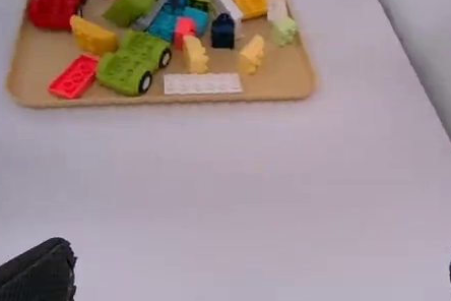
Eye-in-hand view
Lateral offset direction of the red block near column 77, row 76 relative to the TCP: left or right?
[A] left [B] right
A
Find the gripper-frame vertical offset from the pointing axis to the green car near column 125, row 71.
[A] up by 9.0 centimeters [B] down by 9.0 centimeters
B
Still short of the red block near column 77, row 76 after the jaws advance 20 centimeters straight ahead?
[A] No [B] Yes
B
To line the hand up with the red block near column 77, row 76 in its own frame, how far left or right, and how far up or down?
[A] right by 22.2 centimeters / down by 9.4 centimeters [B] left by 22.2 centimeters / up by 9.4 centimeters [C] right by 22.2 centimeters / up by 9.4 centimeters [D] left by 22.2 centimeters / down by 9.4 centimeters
D
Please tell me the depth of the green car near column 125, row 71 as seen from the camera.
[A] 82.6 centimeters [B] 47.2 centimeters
B
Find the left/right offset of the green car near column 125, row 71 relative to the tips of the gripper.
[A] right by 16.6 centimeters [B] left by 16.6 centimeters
B
